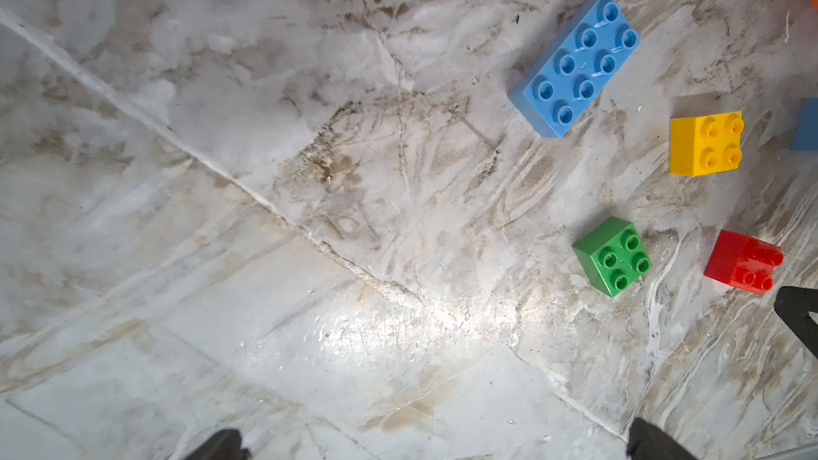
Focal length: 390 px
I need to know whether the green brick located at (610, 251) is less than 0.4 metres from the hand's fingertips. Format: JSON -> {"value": true}
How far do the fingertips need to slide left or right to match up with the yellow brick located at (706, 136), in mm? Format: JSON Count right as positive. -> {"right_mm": 153}
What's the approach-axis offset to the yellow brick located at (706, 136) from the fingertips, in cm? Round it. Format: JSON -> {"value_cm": 15}
